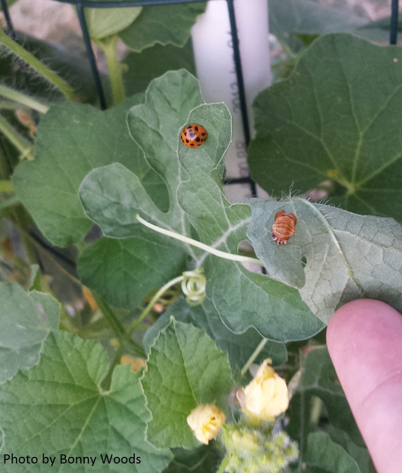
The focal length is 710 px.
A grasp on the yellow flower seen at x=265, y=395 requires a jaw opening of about 0.012 m.
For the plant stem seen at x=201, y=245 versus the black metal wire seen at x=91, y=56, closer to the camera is the plant stem.
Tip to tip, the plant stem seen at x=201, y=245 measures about 0.038 m.
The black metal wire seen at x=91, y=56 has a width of 0.002 m.
